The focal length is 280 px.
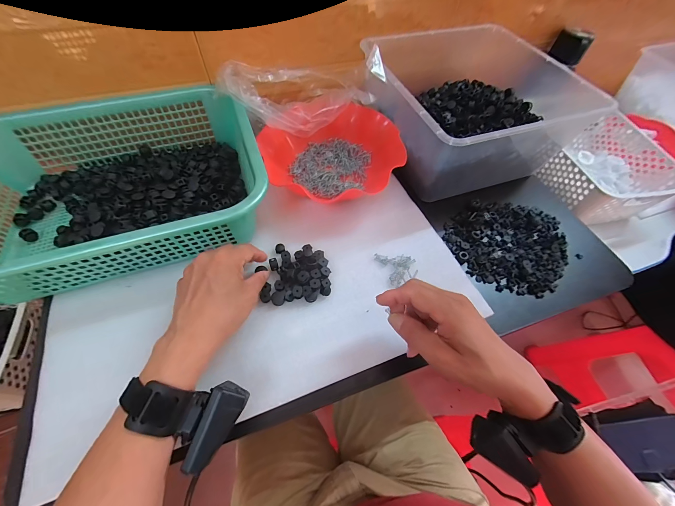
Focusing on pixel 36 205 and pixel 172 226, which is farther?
pixel 36 205

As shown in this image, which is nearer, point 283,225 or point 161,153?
point 283,225

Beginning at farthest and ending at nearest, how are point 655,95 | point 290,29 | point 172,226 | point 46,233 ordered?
1. point 655,95
2. point 290,29
3. point 46,233
4. point 172,226

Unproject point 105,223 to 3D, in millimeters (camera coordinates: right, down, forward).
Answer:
(-310, -40, 379)

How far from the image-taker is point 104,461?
0.207 metres

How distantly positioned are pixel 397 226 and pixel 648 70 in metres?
0.861

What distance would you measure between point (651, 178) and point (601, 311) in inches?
35.46

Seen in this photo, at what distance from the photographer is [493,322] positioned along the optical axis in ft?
1.257

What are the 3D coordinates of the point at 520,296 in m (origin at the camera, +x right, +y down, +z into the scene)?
(0.258, 0.061, 0.401)

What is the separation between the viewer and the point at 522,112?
512mm

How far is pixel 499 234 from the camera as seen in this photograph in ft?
1.473

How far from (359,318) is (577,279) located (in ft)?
1.067

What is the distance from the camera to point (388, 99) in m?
0.462

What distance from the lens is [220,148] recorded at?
0.505 metres

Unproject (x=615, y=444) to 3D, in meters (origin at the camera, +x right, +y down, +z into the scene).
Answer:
(0.512, 0.353, 0.522)

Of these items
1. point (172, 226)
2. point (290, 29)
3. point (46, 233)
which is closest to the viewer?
point (172, 226)

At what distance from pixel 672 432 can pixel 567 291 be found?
386 mm

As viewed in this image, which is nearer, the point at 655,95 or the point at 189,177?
the point at 189,177

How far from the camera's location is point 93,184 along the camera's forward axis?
0.435 m

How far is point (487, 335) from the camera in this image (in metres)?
0.255

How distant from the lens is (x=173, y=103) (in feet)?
1.508

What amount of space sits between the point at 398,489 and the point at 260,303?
316mm

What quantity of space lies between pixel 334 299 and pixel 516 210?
343mm
